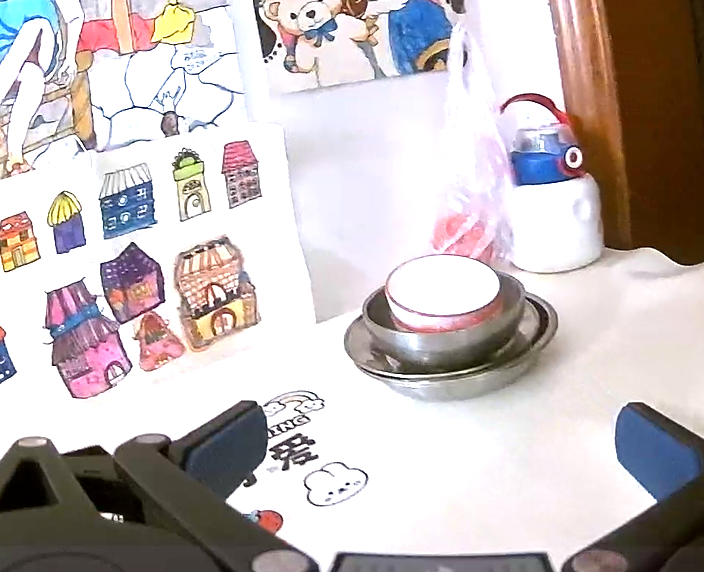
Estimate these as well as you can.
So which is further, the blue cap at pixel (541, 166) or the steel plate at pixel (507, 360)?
The blue cap

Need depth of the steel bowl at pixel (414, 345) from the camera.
14.9 inches

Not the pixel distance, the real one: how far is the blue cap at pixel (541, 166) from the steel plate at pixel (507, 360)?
10.2 inches

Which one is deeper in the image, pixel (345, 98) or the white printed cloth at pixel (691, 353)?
Pixel (345, 98)

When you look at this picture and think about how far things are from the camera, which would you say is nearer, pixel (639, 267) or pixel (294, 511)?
Pixel (294, 511)

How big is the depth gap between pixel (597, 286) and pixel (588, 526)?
10.5 inches

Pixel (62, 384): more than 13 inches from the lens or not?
Yes

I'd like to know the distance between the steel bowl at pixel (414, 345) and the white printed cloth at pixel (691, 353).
8.4 inches

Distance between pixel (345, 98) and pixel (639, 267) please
14.1 inches

